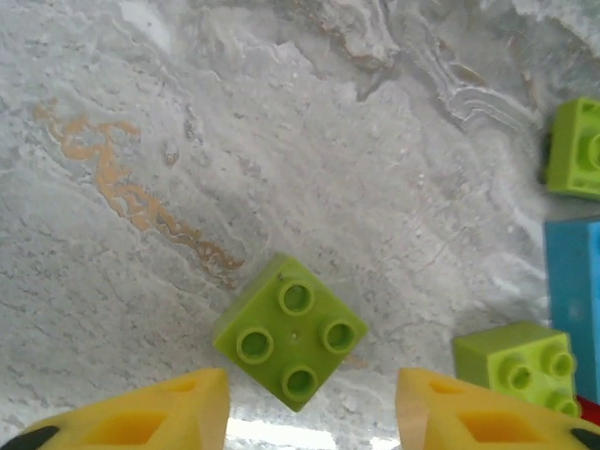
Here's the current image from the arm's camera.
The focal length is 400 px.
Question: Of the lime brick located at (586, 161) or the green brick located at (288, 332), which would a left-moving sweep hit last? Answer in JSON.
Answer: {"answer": "the green brick"}

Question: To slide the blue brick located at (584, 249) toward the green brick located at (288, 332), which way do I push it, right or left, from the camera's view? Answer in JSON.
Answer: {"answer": "left"}

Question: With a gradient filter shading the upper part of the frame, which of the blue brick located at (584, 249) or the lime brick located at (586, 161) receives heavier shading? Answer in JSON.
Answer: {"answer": "the lime brick"}

